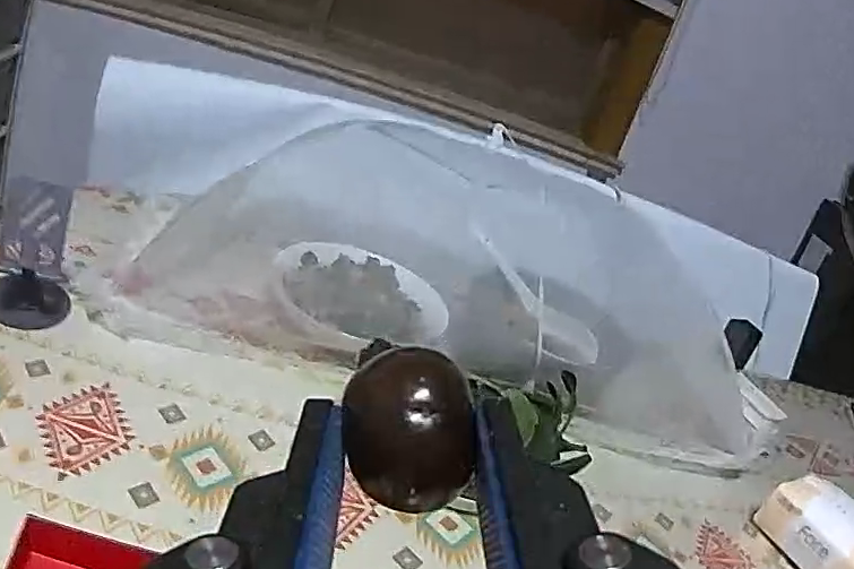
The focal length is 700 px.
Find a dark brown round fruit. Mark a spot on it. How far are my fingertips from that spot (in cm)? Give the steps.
Where the fingertips would meet: at (408, 419), depth ≈ 13.1 cm
Dark brown round fruit: at (405, 413), depth ≈ 11.1 cm
Forward = object depth - fingertip depth = 11.1 - 13.1 = -2.0 cm
Right of the fingertips ≈ 0.0 cm
Down from the fingertips ≈ -0.6 cm
Total distance = √(forward² + right² + down²) = √((-2.0)² + 0.0² + (-0.6)²) = 2.1 cm
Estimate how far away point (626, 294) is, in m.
0.704
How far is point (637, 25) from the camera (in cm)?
158.1
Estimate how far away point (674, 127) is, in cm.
161.8
